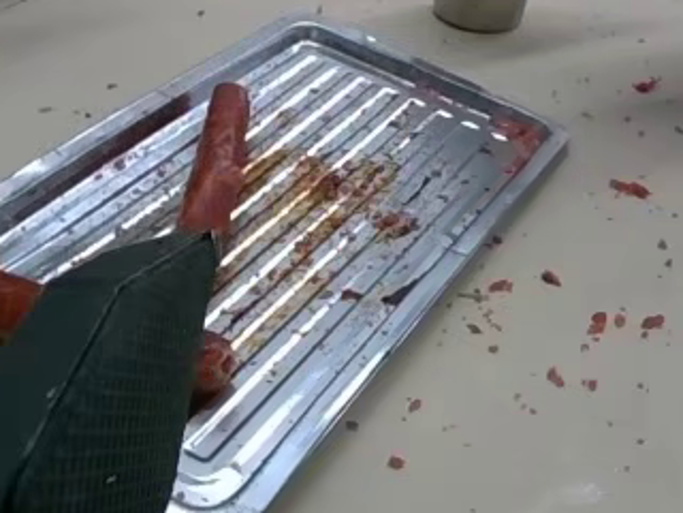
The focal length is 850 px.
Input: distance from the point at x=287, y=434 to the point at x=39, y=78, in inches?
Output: I get 8.5 inches.
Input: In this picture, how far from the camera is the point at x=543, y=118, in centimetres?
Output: 34.2 centimetres from the camera.
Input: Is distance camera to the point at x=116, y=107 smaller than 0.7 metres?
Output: yep
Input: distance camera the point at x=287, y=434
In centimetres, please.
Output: Depth: 21.6 centimetres.
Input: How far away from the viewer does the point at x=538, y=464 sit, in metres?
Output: I'd estimate 0.218 metres.
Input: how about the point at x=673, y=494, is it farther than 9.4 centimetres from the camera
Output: yep
